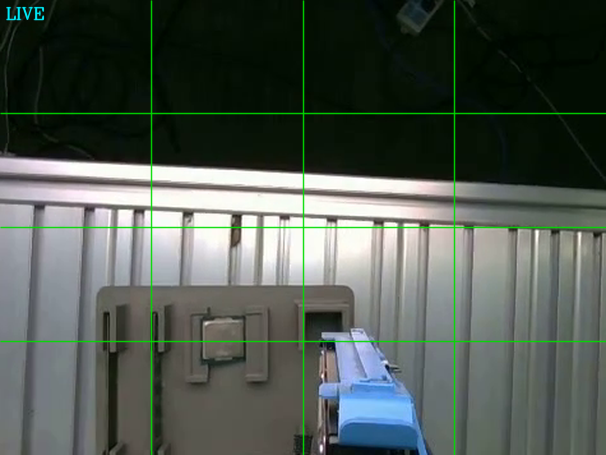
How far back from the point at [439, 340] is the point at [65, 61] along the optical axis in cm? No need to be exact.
87 centimeters.
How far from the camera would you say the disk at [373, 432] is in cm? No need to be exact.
11 centimeters.
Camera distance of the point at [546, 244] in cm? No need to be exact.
43 centimeters.
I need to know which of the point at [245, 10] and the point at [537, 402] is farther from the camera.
The point at [245, 10].
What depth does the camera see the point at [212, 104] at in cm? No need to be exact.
129 centimeters.
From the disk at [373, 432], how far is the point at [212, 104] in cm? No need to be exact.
125 centimeters.
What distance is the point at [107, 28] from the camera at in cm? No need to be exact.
130 centimeters.
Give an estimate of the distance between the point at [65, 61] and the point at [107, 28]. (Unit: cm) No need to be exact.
13 centimeters.
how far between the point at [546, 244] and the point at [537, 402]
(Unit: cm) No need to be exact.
14 centimeters.
